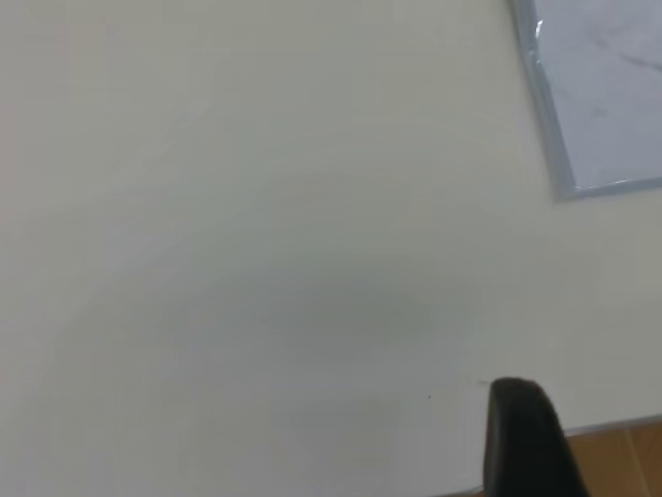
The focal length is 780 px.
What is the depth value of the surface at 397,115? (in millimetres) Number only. 563
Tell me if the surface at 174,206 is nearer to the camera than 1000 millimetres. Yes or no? Yes
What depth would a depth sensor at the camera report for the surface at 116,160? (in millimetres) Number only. 562
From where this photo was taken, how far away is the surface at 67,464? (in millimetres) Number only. 471
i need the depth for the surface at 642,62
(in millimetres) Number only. 566
